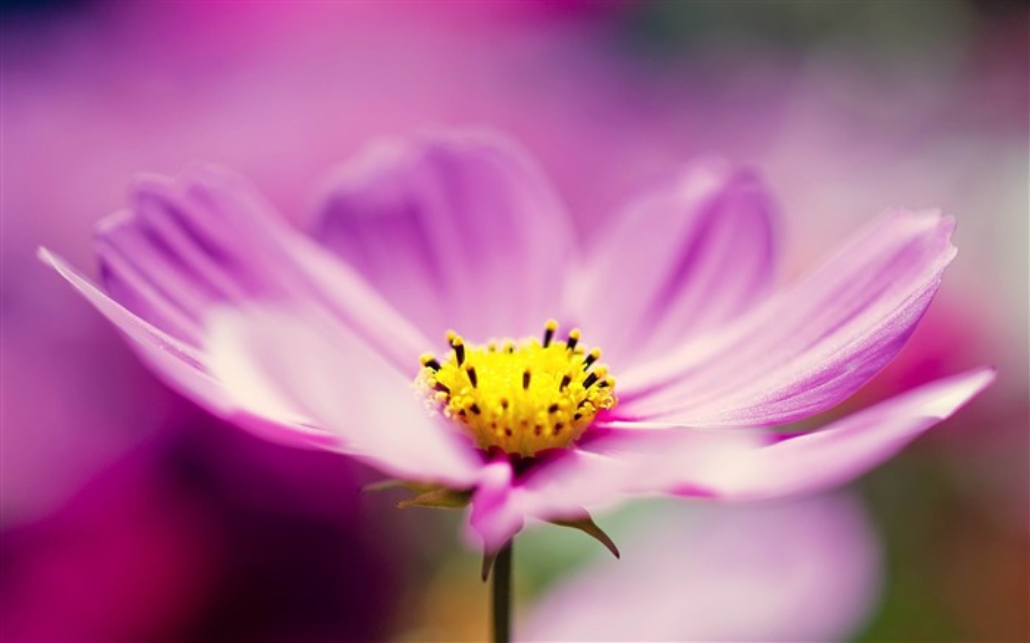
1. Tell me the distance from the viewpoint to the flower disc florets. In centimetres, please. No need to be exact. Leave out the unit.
15
